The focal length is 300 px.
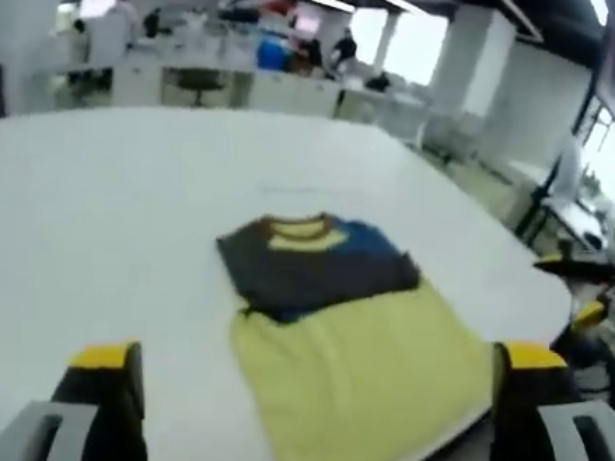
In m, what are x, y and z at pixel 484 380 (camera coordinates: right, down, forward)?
(0.264, 0.229, 0.351)

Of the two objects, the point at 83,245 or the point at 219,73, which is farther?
the point at 219,73

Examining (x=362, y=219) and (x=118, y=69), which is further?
(x=118, y=69)

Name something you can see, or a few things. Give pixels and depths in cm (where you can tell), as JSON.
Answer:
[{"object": "white table", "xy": [37, 230]}, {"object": "yellow template sheet", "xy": [366, 377], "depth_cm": 33.5}, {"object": "folded garment", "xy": [311, 266], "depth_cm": 47.1}, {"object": "thin white strip", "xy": [289, 189], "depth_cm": 66.2}]

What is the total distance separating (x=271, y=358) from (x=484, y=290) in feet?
1.491

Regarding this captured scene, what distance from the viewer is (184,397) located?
261mm

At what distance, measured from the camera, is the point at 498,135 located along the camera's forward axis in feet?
13.838

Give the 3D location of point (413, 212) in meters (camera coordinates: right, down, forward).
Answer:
(0.274, -0.046, 0.733)

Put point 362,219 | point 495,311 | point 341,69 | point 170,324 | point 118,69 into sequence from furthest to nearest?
point 341,69 > point 118,69 > point 362,219 > point 495,311 > point 170,324

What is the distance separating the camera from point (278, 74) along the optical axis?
7.277 ft

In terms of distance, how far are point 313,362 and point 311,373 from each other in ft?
0.052

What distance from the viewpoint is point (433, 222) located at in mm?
716

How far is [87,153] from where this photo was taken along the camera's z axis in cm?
57.9

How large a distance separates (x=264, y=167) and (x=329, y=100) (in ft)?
6.915

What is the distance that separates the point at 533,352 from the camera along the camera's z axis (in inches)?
3.18

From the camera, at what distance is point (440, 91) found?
396.3cm

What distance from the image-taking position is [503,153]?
13.770ft

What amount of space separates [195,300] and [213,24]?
21.049ft
